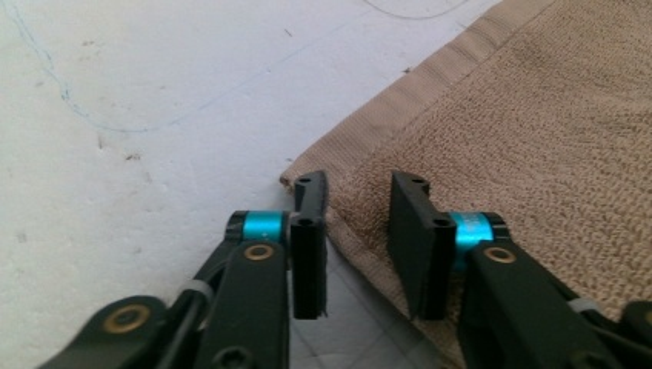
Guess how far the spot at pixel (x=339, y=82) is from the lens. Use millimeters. 138 mm
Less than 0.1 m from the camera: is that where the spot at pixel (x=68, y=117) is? No
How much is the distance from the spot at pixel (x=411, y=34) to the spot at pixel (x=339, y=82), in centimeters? 4.4 cm
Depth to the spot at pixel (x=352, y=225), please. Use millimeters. 94 mm
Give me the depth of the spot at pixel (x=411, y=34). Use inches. 5.9 in
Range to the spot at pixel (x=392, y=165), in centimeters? 10.2 cm
